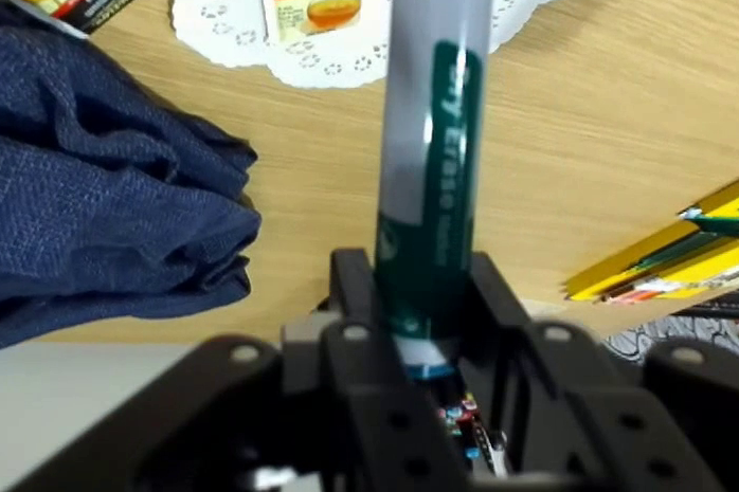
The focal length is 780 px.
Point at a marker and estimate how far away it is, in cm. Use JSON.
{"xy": [456, 47], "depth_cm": 13.1}
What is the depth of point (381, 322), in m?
0.136
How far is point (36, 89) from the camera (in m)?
0.352
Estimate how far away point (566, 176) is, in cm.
66.4
